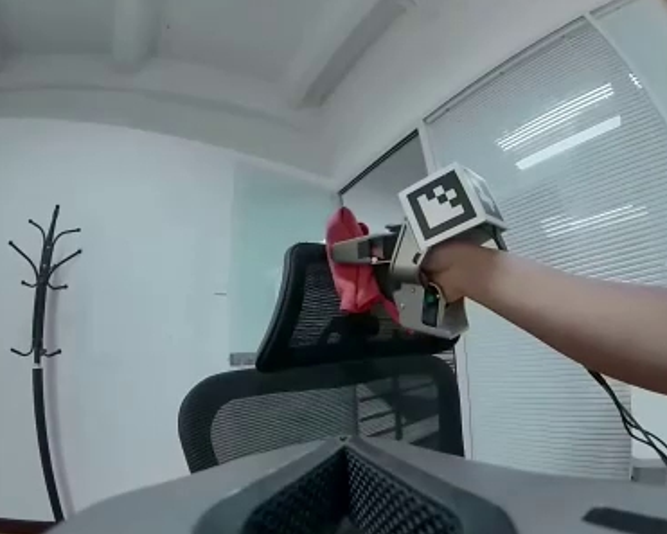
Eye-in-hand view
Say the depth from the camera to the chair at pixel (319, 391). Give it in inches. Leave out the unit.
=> 13.6
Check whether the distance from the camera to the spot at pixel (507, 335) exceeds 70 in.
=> No.
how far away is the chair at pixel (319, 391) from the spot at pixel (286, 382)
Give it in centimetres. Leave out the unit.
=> 4.9
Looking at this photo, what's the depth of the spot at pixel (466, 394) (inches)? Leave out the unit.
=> 46.0
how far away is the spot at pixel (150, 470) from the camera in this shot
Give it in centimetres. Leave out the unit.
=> 109.8
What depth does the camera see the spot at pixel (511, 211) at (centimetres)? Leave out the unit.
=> 112.0
